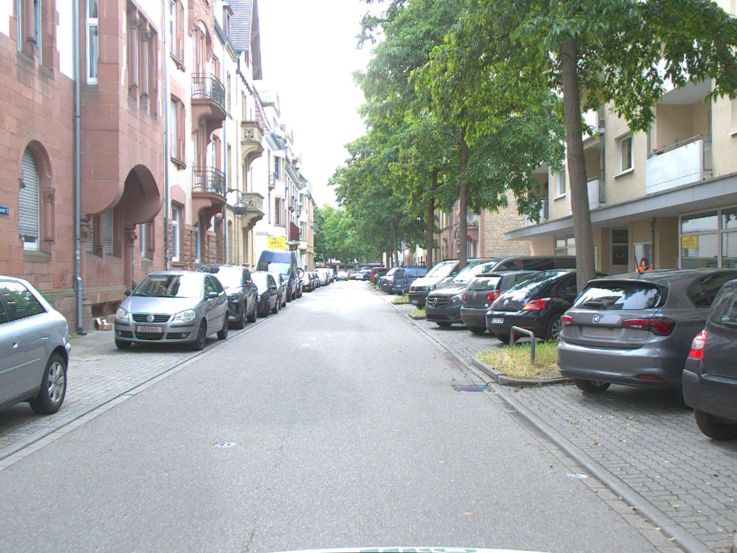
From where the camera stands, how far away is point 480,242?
50.1 m

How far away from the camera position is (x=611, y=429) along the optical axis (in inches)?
286

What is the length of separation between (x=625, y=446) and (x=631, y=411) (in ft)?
5.81

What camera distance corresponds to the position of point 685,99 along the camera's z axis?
76.4ft

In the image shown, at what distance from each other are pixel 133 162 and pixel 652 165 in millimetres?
15638

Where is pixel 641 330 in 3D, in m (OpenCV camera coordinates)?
(3.00, 0.57, 8.14)

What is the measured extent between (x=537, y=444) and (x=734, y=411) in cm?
167

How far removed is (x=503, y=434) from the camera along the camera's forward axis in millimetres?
7176

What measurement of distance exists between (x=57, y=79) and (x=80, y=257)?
3.76 m

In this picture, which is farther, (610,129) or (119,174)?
(610,129)

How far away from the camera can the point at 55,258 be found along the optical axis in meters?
16.0

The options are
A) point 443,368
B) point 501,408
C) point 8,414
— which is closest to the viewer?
point 8,414

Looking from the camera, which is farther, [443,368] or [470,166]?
[470,166]

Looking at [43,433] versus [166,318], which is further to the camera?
[166,318]

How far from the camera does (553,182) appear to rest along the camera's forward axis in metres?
36.2

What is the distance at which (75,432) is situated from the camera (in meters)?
6.97

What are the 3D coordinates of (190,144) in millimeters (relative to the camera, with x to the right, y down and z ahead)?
(-6957, -4923, 29062)

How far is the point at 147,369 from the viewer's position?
11302 mm

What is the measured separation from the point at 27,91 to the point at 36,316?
28.1ft

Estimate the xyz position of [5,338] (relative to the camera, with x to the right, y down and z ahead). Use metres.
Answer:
(-3.26, 0.53, 6.73)

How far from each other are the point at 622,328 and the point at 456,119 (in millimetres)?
9231

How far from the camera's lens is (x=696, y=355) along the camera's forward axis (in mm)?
6634

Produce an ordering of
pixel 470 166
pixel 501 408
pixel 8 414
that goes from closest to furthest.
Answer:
1. pixel 8 414
2. pixel 501 408
3. pixel 470 166
